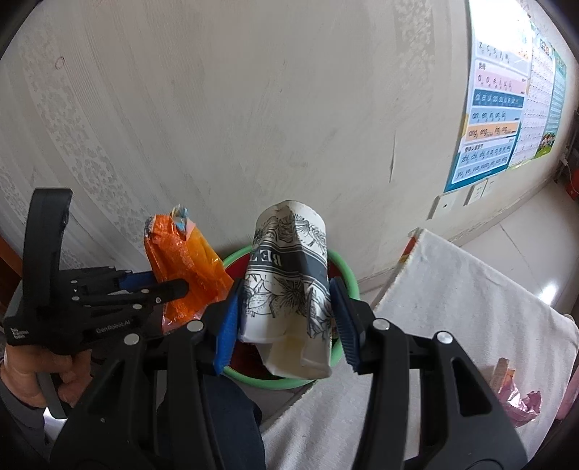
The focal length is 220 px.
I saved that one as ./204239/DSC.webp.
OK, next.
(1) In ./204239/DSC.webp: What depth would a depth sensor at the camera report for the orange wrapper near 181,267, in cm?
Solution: It's roughly 17.8 centimetres from the lens.
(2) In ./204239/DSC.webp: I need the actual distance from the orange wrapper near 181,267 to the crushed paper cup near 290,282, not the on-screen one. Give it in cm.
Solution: Looks like 12.1 centimetres.
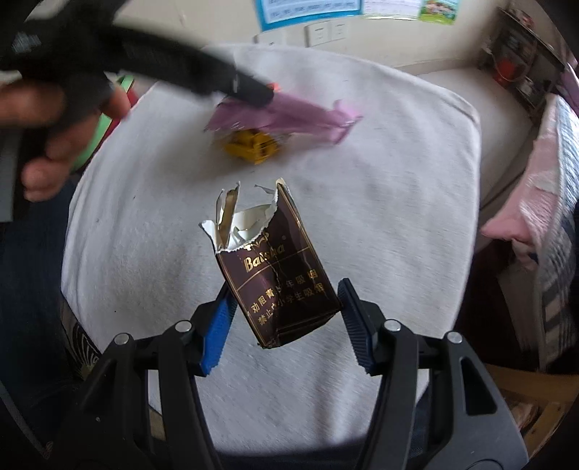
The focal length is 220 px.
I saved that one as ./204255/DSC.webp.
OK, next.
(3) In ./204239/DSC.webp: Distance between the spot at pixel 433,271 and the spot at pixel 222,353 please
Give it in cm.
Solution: It comes to 34.9 centimetres.
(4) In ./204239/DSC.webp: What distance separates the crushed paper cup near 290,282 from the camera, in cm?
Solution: The crushed paper cup near 290,282 sits about 10.3 centimetres away.
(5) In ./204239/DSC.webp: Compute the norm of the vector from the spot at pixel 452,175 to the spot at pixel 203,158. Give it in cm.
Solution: The distance is about 54.4 centimetres.
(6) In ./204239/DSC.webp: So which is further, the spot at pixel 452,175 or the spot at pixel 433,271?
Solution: The spot at pixel 452,175.
